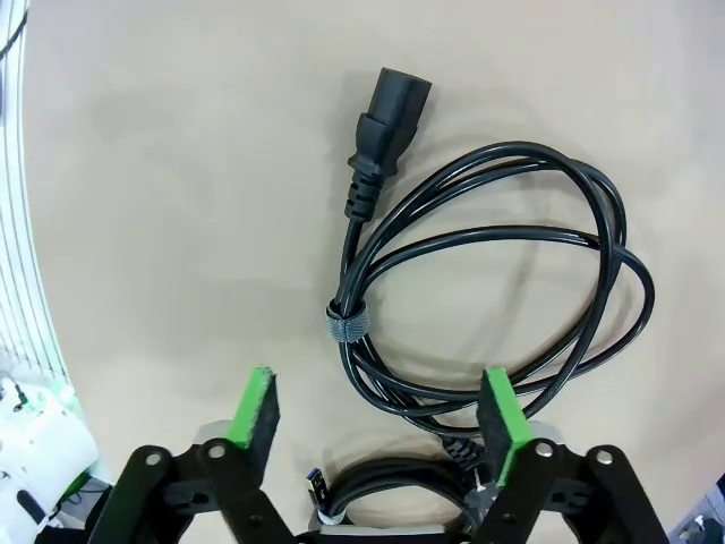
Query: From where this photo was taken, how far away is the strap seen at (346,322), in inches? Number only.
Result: 7.1
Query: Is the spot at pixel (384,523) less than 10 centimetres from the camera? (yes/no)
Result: No.
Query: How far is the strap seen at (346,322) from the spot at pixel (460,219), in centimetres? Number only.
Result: 6.8
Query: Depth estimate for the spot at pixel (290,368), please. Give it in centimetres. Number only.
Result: 22.6
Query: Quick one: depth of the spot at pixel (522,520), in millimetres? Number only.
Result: 71
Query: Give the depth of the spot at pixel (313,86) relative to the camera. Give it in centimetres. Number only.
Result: 16.0
